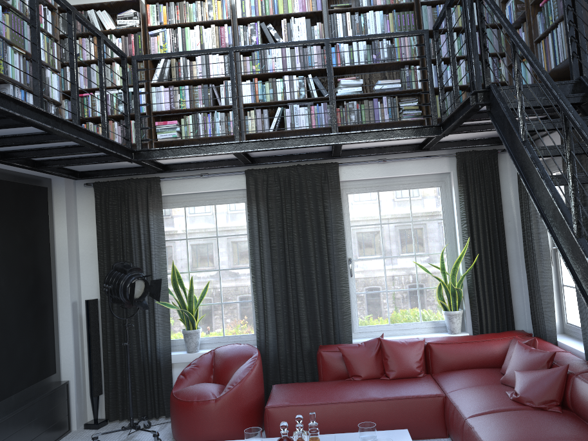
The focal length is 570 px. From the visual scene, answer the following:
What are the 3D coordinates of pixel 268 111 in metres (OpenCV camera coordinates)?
(-0.26, -1.12, 5.78)

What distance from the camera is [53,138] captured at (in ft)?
12.6

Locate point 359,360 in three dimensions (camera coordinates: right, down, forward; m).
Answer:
(0.58, 1.24, 5.10)

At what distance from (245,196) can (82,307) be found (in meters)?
1.99

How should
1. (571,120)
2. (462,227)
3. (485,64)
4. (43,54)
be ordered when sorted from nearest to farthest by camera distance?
(571,120)
(485,64)
(43,54)
(462,227)

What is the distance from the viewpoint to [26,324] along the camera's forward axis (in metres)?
5.00

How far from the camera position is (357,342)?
222 inches

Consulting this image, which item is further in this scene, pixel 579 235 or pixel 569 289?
pixel 569 289

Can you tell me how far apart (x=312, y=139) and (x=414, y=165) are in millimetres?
1371

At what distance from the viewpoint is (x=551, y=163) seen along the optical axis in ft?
16.9

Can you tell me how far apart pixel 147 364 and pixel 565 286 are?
3985mm

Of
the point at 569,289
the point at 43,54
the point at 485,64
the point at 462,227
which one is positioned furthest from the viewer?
the point at 462,227

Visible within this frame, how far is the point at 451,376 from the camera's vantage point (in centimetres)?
496

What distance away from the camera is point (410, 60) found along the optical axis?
17.8 feet

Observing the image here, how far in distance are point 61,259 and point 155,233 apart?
3.05 ft

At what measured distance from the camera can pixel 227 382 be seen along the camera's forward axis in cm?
517

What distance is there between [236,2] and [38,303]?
3.40 m

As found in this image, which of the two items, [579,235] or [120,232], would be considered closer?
[579,235]

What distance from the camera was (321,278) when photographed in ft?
18.4

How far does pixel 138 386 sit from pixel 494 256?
3694mm

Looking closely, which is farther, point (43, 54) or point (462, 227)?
point (462, 227)

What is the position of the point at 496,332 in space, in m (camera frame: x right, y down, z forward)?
(1.96, 1.08, 5.54)

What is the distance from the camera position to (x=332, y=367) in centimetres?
527
